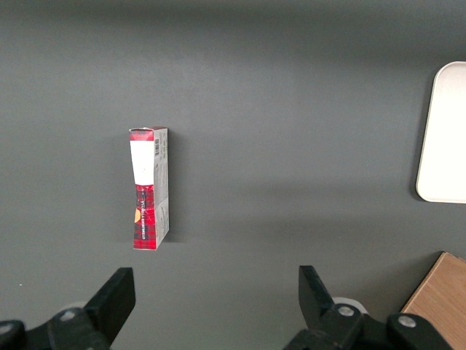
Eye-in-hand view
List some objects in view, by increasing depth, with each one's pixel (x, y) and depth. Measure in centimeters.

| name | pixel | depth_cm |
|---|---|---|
| red and white box | [148, 146] | 43.1 |
| brown wooden block | [440, 298] | 53.6 |
| white tray | [442, 173] | 54.0 |

